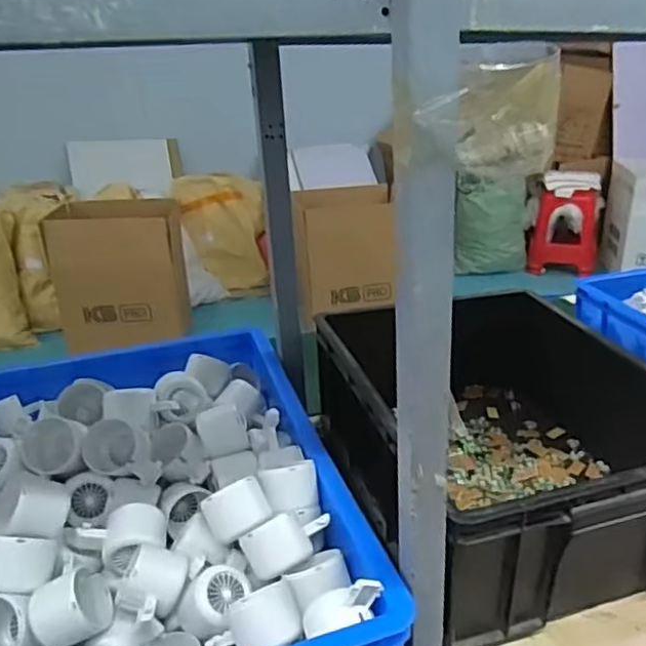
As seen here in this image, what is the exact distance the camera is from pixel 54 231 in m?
2.71

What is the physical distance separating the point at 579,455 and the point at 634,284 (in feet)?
1.65

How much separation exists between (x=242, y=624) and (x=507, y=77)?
46.9cm

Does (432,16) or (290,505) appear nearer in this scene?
(432,16)

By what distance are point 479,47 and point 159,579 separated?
1.638ft

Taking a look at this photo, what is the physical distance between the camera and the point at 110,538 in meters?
0.64

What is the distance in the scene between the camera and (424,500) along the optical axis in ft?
1.62

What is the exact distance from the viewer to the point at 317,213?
2.808ft

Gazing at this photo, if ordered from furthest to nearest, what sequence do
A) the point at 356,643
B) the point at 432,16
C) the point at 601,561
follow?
the point at 601,561 > the point at 356,643 > the point at 432,16

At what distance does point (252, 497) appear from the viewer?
634 mm

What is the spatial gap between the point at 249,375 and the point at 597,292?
0.64 m

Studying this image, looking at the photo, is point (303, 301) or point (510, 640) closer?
point (510, 640)

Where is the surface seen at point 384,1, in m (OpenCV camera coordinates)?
(0.035, -0.179, 0.383)

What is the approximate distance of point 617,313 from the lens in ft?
3.58

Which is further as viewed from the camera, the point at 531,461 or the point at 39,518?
the point at 531,461

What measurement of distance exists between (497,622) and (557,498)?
0.485 feet

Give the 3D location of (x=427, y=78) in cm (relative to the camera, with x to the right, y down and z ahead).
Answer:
(5.9, -13.5, 37.6)

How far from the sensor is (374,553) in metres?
0.57

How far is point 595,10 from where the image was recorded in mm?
416

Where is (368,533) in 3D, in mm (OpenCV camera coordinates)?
(41, 189, 586)

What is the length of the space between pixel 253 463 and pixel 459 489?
25.3cm

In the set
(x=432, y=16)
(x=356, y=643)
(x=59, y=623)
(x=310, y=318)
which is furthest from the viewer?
(x=310, y=318)

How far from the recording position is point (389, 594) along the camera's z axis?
530 millimetres
